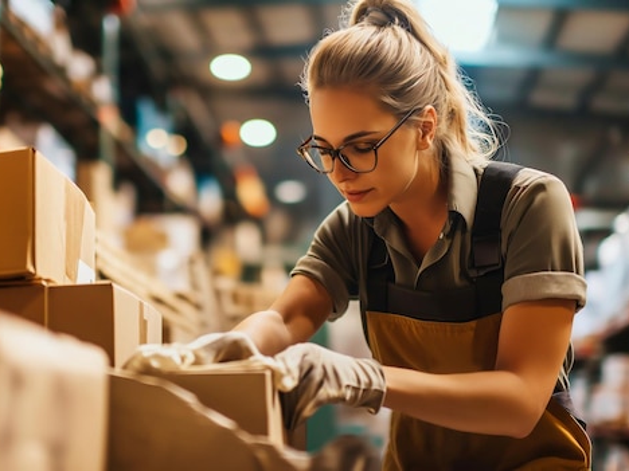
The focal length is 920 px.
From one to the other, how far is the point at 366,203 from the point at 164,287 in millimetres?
2442

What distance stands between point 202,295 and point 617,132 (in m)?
7.23

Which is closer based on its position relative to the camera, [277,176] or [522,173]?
[522,173]

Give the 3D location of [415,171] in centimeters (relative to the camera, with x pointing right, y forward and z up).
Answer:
(22, 202, 14)

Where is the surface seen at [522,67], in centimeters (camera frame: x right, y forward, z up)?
(212, 945, 172)

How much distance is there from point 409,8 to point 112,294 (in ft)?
3.30

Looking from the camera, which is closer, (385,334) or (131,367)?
(131,367)

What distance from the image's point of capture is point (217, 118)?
11901mm

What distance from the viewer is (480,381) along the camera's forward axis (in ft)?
5.39

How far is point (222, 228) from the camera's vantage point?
421 inches

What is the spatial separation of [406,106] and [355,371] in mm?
700

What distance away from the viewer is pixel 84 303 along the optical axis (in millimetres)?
1604

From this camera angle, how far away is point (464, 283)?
77.8 inches

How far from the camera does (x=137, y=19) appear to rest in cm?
757

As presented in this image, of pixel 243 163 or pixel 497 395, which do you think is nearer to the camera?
pixel 497 395

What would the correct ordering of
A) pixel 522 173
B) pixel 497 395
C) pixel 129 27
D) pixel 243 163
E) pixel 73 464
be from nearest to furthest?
1. pixel 73 464
2. pixel 497 395
3. pixel 522 173
4. pixel 129 27
5. pixel 243 163

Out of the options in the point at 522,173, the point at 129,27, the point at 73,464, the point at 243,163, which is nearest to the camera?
the point at 73,464

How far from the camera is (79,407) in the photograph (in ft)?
3.99

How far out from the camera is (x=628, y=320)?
6.39m

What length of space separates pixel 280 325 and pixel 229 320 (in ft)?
11.3

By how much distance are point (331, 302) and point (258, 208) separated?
972 cm

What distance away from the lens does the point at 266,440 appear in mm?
1288

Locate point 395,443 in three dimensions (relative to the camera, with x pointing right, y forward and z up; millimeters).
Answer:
(180, 2035, -461)
